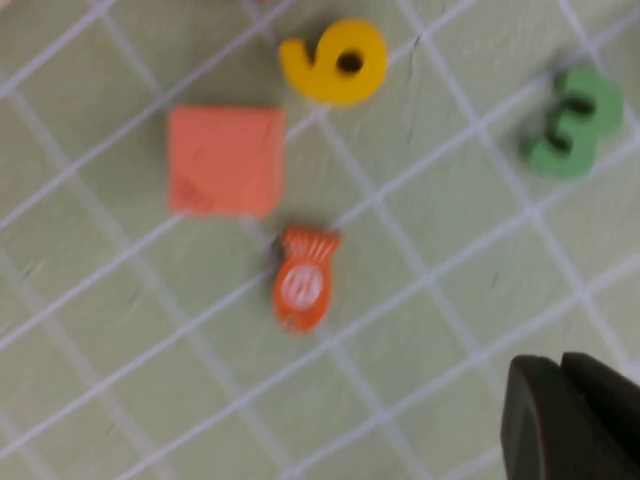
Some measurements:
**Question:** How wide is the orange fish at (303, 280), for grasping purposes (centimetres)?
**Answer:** 2.2

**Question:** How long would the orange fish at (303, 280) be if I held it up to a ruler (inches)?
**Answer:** 1.7

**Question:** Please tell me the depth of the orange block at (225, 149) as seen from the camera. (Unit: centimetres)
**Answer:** 21.1

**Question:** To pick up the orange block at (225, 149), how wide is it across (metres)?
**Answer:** 0.042

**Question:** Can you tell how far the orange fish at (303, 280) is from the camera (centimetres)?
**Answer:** 24.2

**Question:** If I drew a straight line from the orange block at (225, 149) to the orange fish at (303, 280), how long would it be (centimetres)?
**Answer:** 6.2

